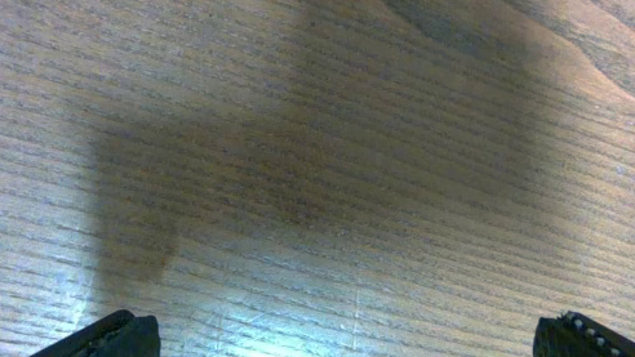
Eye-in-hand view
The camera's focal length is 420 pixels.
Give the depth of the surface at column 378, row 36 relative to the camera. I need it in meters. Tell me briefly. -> The depth is 0.121 meters.
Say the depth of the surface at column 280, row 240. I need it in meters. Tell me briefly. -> 0.122 meters, roughly.
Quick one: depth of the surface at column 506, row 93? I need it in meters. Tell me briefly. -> Close to 0.127 meters.
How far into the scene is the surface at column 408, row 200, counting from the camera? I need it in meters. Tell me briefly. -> About 0.126 meters.
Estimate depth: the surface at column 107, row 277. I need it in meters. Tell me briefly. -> Somewhere near 0.117 meters.
